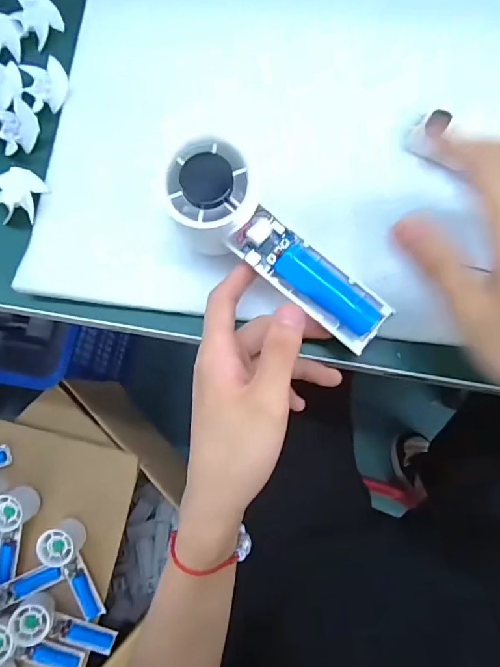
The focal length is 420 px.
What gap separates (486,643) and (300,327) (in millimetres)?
362

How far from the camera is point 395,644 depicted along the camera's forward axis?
396 mm

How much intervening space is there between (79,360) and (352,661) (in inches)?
25.74

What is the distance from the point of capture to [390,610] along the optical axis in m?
0.412

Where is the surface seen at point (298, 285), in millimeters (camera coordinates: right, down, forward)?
(28, -28, 255)

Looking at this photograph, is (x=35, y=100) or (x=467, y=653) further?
(x=467, y=653)

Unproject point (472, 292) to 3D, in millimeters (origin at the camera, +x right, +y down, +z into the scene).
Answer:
(106, -19, 207)

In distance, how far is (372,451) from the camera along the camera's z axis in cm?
90.8

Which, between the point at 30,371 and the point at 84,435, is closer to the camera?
the point at 84,435

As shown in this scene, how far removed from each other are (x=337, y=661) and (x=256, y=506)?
164 millimetres

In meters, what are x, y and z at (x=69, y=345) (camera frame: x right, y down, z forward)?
(-0.321, 0.023, 0.740)

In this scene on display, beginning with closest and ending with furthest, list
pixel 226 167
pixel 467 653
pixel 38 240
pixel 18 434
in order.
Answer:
1. pixel 226 167
2. pixel 38 240
3. pixel 467 653
4. pixel 18 434

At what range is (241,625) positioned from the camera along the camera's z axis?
0.414 meters

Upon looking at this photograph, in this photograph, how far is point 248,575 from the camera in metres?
0.439

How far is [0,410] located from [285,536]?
940 millimetres

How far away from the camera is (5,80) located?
331mm

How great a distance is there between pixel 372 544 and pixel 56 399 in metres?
0.561

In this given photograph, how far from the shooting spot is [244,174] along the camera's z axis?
0.813 ft

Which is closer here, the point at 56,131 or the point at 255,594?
the point at 56,131

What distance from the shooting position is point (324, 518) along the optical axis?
0.461 meters

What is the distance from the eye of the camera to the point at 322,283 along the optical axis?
0.820ft

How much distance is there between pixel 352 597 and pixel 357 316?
338mm

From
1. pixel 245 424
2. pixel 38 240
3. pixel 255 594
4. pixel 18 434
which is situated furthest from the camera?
pixel 18 434
